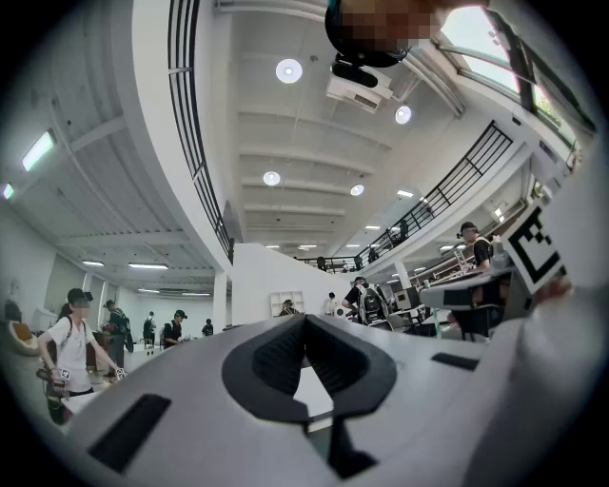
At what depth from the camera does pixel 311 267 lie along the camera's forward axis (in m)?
5.29

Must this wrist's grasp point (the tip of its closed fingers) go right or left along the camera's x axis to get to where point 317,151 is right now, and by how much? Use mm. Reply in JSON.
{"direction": "right", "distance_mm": 485}

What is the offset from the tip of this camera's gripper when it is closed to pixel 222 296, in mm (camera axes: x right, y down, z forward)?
(-2100, 1315, 3070)

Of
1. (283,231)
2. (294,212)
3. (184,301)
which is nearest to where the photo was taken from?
(184,301)

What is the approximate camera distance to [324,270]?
25.590ft

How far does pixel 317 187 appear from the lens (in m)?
6.78

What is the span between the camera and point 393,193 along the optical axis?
589.3 centimetres

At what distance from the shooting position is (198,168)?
202.5 cm

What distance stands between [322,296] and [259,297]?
6.967 ft

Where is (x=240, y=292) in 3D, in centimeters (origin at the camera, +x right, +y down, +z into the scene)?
(-205.7, 159.8, 415.8)

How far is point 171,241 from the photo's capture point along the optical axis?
202.9 centimetres

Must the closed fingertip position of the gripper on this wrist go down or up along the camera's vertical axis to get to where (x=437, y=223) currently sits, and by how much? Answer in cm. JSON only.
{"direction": "up", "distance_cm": 67.0}

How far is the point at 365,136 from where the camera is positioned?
463.0 cm

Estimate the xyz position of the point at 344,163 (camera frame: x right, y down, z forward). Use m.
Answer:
(1.745, -3.490, 5.704)

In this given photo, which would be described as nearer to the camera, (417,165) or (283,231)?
(417,165)

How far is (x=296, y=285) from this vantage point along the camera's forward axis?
15.520 feet

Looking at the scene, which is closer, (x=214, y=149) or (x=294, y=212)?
(x=214, y=149)

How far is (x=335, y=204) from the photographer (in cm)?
837.0

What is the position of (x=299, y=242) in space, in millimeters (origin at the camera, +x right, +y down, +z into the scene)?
(-462, -7, 10901)

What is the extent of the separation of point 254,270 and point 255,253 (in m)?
0.66

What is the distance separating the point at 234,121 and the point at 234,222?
13.016 feet

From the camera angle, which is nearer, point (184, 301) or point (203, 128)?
point (203, 128)

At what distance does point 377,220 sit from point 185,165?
9301 mm

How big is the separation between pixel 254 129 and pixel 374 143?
4.84m

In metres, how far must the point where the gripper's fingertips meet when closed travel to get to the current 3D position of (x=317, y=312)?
4.92

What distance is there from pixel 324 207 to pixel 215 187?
6.19 meters

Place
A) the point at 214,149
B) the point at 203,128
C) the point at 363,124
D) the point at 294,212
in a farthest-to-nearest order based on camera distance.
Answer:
the point at 294,212, the point at 363,124, the point at 214,149, the point at 203,128
